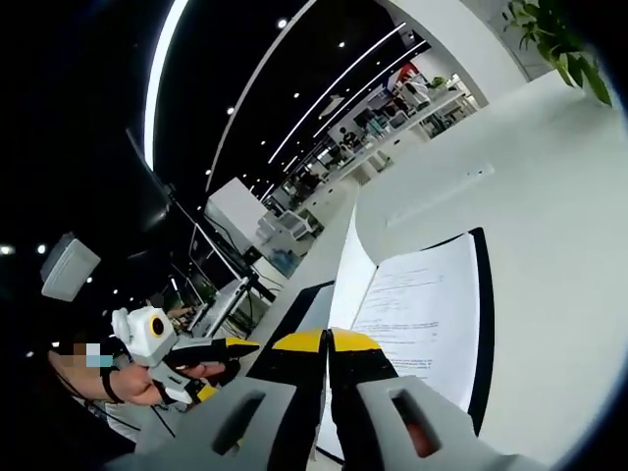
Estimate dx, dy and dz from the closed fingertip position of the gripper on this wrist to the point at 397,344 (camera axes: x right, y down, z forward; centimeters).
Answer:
(8.0, 5.6, 7.6)

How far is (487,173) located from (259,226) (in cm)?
426.9

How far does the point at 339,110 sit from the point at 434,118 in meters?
3.226

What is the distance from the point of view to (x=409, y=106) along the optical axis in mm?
3494

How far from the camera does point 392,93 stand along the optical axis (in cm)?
378.6

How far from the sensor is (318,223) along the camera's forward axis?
3.590 meters

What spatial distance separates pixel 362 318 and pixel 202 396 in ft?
0.770

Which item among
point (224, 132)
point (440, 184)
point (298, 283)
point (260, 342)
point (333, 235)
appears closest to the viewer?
point (440, 184)

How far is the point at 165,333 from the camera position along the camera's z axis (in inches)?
7.51

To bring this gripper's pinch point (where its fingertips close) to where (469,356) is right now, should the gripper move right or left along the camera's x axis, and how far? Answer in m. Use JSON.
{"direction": "right", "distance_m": 0.123}

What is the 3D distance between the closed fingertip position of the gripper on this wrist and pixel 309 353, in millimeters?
48

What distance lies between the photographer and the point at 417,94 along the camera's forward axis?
10.413 feet

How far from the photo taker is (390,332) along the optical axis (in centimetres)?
22.4

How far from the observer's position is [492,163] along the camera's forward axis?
0.303 m

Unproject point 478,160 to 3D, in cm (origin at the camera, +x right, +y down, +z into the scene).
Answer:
(36.1, -18.7, 35.6)

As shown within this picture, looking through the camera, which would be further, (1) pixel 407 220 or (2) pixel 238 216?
(2) pixel 238 216

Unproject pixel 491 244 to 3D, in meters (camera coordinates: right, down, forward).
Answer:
(0.214, 0.005, 0.200)

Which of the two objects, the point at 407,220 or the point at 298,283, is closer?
the point at 407,220

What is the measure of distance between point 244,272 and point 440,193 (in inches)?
24.25

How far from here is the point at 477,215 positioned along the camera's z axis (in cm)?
25.8

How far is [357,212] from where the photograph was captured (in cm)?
79.6

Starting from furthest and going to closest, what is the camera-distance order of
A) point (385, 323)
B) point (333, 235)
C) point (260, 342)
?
1. point (333, 235)
2. point (260, 342)
3. point (385, 323)

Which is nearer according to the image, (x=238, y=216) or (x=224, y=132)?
(x=224, y=132)

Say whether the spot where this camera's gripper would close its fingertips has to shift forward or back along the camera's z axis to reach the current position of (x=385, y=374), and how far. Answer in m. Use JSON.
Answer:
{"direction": "back", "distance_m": 0.061}

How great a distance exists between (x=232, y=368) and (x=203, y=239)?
41.8 centimetres

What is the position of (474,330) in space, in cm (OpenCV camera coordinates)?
(14.2, 8.4, 14.3)

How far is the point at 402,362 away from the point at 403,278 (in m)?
0.133
